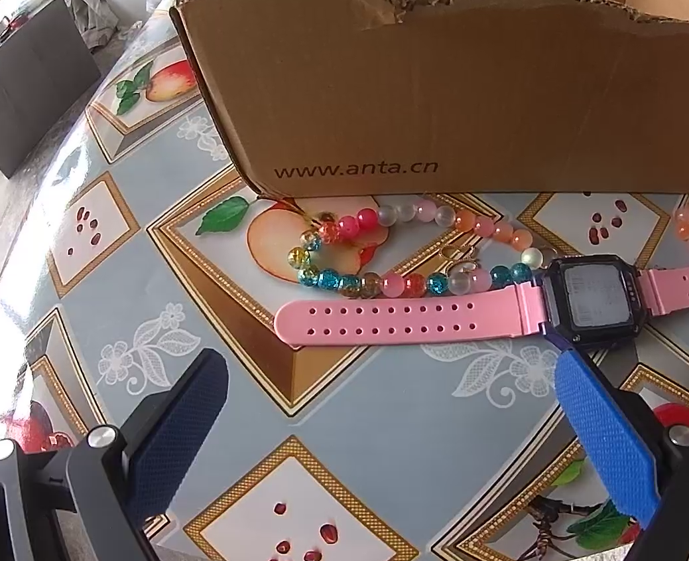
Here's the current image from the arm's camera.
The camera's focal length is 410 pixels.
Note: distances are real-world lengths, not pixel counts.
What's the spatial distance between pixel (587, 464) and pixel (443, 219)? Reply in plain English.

Around 0.127 meters.

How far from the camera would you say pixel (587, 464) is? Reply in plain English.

Roughly 0.130 meters from the viewpoint.

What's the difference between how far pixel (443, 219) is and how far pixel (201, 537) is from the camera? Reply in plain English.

By about 0.045 meters.

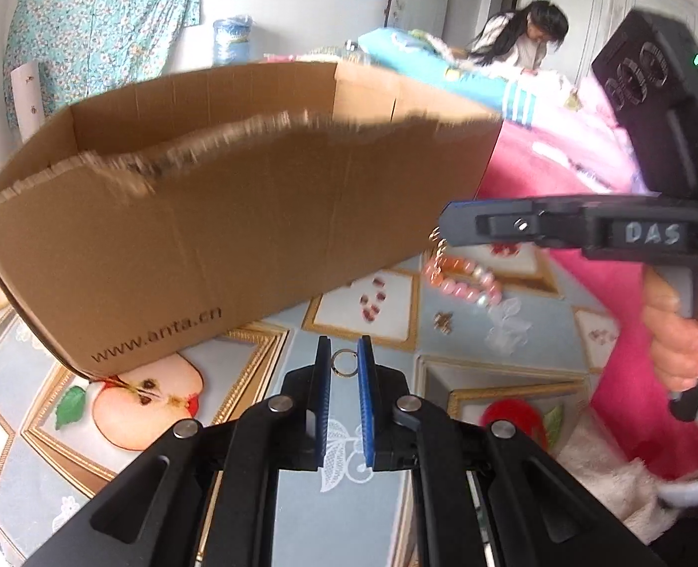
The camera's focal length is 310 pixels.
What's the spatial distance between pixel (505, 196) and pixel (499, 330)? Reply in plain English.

Around 0.221 meters.

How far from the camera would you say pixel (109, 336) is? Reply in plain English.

Roughly 0.109 meters from the viewpoint.

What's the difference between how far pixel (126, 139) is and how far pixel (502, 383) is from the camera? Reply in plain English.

By about 0.051 meters.

